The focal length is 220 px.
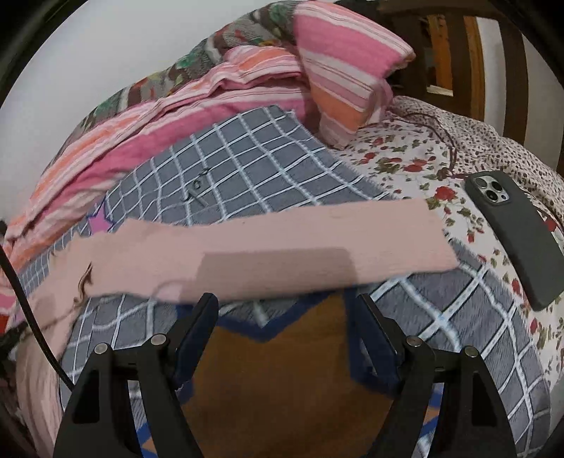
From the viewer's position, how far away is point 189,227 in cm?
21.0

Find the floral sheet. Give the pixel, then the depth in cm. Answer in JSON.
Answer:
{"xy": [405, 159], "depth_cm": 22.2}

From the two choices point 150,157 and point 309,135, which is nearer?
point 309,135

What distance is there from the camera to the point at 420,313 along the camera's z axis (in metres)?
0.093

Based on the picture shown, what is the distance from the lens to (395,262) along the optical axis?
0.390 feet

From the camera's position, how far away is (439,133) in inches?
9.25

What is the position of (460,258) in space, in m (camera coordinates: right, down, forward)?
(0.114, 0.012, 0.108)

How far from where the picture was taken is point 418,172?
0.193m

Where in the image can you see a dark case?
(515,233)

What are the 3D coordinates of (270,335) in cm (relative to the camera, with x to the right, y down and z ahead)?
(-0.8, 5.0, 10.8)

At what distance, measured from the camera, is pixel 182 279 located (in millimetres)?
154

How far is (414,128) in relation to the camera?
0.924 feet

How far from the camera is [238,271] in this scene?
147 mm

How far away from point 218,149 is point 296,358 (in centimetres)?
31.4

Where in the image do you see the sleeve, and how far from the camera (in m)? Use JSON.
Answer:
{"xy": [268, 254], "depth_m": 0.153}

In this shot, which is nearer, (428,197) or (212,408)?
(212,408)

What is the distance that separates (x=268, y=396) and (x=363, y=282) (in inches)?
3.12

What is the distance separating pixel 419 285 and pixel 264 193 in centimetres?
18.5

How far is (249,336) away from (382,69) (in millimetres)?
320

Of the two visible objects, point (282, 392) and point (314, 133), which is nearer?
point (282, 392)
